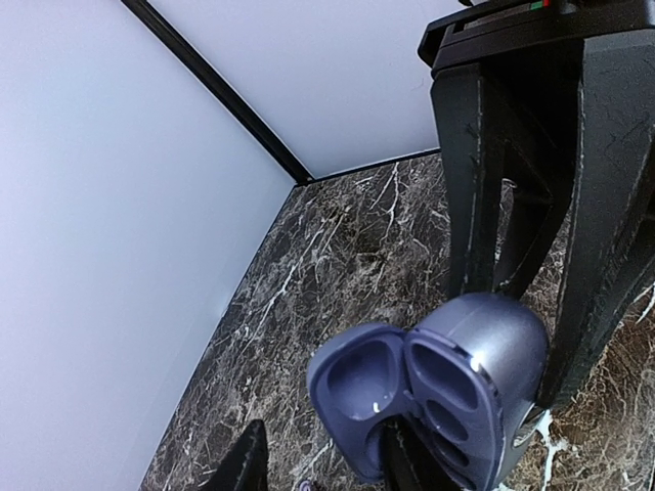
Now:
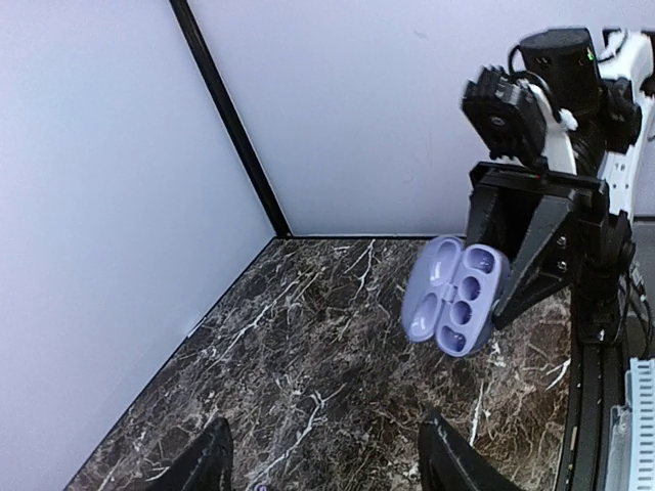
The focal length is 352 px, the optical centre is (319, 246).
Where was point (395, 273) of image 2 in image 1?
[428, 196]
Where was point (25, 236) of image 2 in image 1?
[22, 269]
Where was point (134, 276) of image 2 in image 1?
[147, 272]
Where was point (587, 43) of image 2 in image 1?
moved
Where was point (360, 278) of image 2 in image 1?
[389, 211]
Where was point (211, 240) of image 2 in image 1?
[222, 209]
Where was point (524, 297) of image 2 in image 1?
moved
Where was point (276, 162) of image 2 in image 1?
[271, 106]
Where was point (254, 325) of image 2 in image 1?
[283, 292]
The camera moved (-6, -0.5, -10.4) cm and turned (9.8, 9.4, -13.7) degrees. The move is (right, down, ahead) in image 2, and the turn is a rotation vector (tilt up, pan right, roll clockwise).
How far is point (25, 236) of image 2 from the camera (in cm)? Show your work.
In image 1: (22, 269)
Lens distortion: too large to triangulate
Depth ≈ 45.9 cm
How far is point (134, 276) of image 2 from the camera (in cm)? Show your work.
In image 1: (147, 272)
Lens distortion: too large to triangulate
Depth ≈ 64.5 cm
